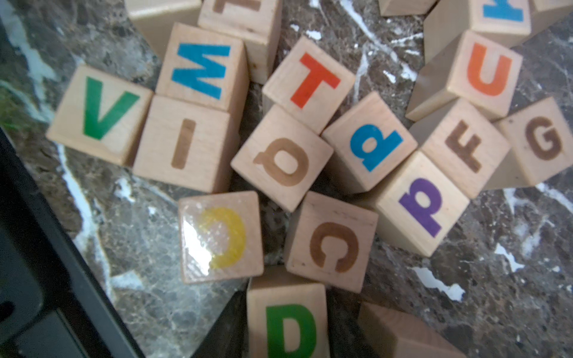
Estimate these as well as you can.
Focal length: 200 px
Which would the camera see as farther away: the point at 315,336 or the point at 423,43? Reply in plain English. It would be the point at 423,43.
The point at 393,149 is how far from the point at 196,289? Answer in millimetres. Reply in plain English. Just about 110 mm.
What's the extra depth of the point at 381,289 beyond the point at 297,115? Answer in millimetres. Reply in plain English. Something like 26 mm.
